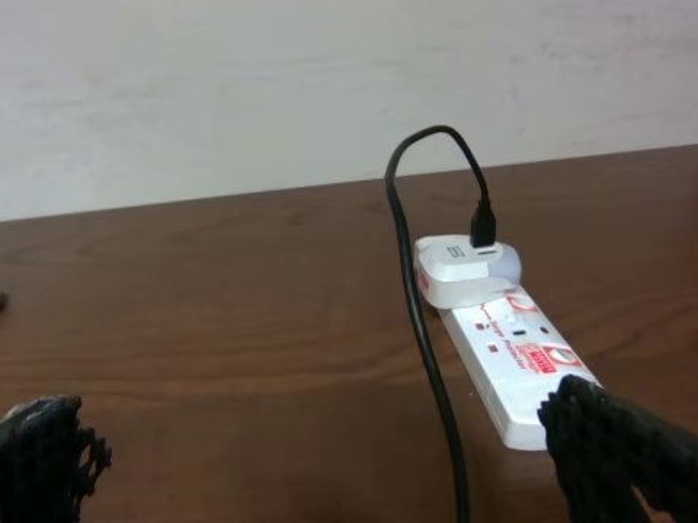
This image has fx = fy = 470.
What's the 3D distance pixel column 531, row 289 to pixel column 547, row 281? Use a full sentence.

The distance separating pixel column 531, row 289 and pixel column 547, row 281 is roughly 22 mm.

what depth is pixel column 547, row 281 at
Use a full sentence.

The distance from the camera to pixel column 547, row 281 is 419 mm.

Tell me how far into the scene pixel column 508, row 294 sits, measured from the camera. Use a full sentence.

Looking through the camera, pixel column 508, row 294 is about 354 mm away.

